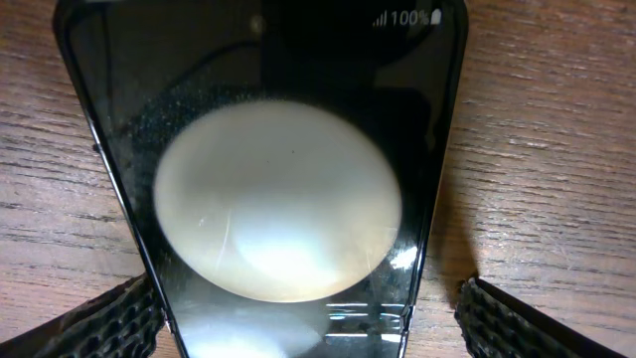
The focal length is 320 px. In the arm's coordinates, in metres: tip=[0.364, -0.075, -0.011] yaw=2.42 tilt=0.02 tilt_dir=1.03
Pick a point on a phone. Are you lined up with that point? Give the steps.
Phone: pixel (171, 60)
Spot straight below the gripper: (315, 294)
Error right in the image ≈ -0.028 m
Error up in the image ≈ 0.065 m
Image right, in the arm's axes = (cos(yaw), sin(yaw)) = (cos(2.42), sin(2.42)) = (-0.751, 0.661)
Image up, in the arm's axes = (-sin(yaw), cos(yaw)) = (-0.661, -0.751)
Move = error right × image right + error up × image up = -0.028 × (-0.751, 0.661) + 0.065 × (-0.661, -0.751) = (-0.022, -0.067) m
Target = tip + move = (0.364, -0.075) + (-0.022, -0.067) = (0.342, -0.142) m
Distance to move = √((-0.022)² + (-0.067)²) = 0.071 m
Lined up (within 0.02 m)? 0.071 ≥ 0.02, so no
